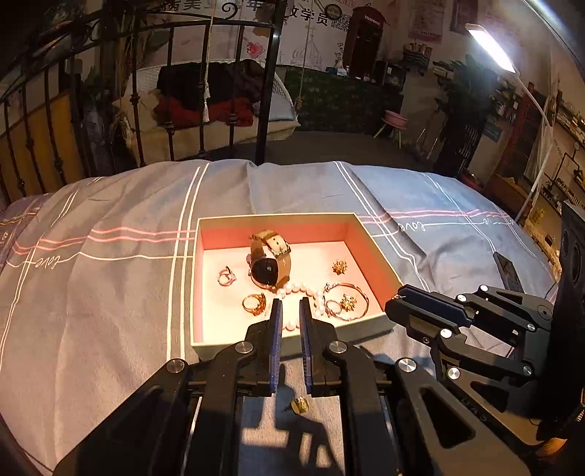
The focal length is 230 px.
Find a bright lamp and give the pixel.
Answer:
[492, 46]

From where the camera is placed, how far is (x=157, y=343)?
16.6 cm

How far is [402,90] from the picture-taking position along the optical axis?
2414 millimetres

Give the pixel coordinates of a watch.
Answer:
(271, 264)

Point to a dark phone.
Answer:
[508,271]

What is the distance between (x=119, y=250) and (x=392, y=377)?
30.7cm

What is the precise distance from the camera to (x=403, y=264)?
0.29 meters

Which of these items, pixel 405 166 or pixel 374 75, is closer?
pixel 405 166

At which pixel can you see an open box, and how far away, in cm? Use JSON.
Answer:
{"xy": [205, 286], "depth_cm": 22.9}

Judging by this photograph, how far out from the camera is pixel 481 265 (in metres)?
0.30

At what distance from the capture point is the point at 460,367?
7.8cm

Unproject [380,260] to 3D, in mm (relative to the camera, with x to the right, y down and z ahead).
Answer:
(98, 15, 239)

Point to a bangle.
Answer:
(347, 302)

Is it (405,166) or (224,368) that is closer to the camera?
(224,368)

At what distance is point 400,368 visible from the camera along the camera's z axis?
64mm

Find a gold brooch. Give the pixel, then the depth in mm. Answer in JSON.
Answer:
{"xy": [340, 266], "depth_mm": 273}

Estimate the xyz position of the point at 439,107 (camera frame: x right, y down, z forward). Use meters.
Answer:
(1.702, -1.608, 1.815)

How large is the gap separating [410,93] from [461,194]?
9.644 feet

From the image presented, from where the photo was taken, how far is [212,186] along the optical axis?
354mm

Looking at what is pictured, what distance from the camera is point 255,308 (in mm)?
217

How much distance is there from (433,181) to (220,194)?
576 mm

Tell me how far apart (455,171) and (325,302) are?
2859 millimetres

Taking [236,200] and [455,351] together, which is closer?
[455,351]
